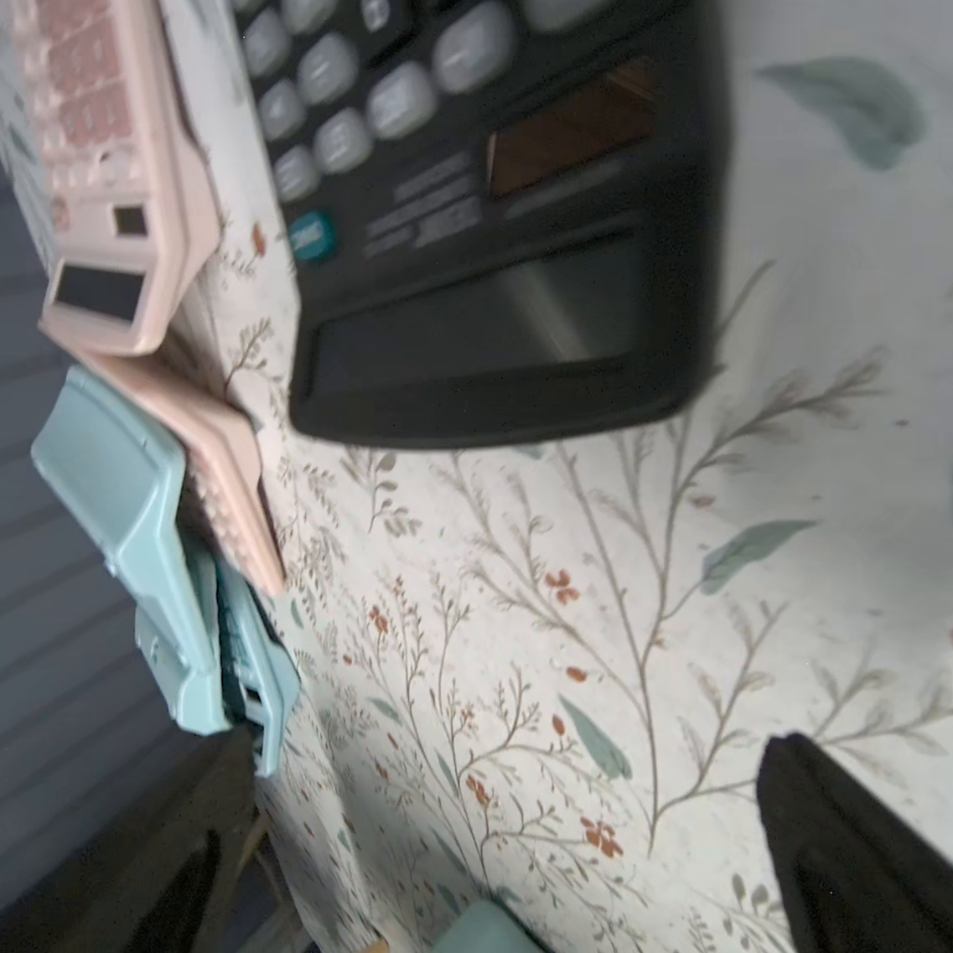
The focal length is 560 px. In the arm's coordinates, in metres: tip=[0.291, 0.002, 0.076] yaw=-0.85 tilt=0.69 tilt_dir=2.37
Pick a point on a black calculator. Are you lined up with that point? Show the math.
Black calculator: at (494, 92)
Spot straight below the gripper: (690, 546)
Gap right in the picture: about -0.041 m
Gap up in the picture: about 0.092 m
Picture right, in the arm's axes = (cos(yaw), sin(yaw)) = (cos(-0.85), sin(-0.85)) = (0.660, -0.751)
Picture up, in the arm's axes = (-sin(yaw), cos(yaw)) = (0.751, 0.660)
Move = gap right * picture right + gap up * picture up = -0.041 * (0.660, -0.751) + 0.092 * (0.751, 0.660) = (0.042, 0.092) m
Target = tip + move = (0.291, 0.002) + (0.042, 0.092) = (0.333, 0.094) m
Distance to move = sqrt(0.042^2 + 0.092^2) = 0.101 m
Lined up (within 0.02 m)? 0.101 >= 0.02, so no
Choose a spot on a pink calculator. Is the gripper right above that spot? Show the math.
Pink calculator: at (130, 187)
Spot straight below the gripper: (690, 546)
Gap right in the picture: about -0.212 m
Gap up in the picture: about 0.064 m
Picture right, in the arm's axes = (cos(yaw), sin(yaw)) = (cos(-0.85), sin(-0.85)) = (0.660, -0.751)
Picture up, in the arm's axes = (-sin(yaw), cos(yaw)) = (0.751, 0.660)
Move = gap right * picture right + gap up * picture up = -0.212 * (0.660, -0.751) + 0.064 * (0.751, 0.660) = (-0.092, 0.201) m
Target = tip + move = (0.291, 0.002) + (-0.092, 0.201) = (0.199, 0.203) m
Distance to move = sqrt((-0.092)^2 + 0.201^2) = 0.221 m
Lined up (within 0.02 m)? 0.221 >= 0.02, so no
